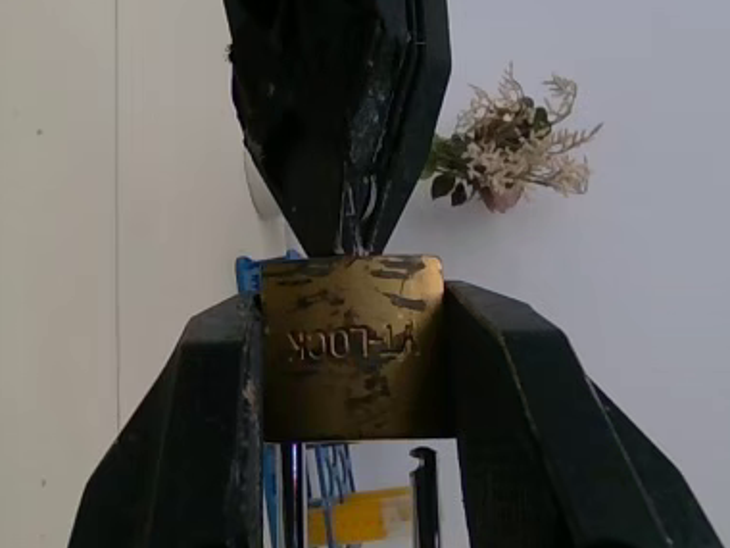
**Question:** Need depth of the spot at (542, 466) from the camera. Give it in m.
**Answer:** That's 0.067 m.

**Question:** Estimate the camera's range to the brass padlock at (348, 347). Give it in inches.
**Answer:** Its depth is about 3.8 in.

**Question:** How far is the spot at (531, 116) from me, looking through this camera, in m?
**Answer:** The depth is 0.745 m.

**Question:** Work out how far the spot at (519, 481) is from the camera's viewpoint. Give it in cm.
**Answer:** It's about 7.1 cm away.

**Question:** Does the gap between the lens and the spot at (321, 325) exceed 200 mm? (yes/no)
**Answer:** no

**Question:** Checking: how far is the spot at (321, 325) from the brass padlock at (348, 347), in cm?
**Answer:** Around 0.4 cm.

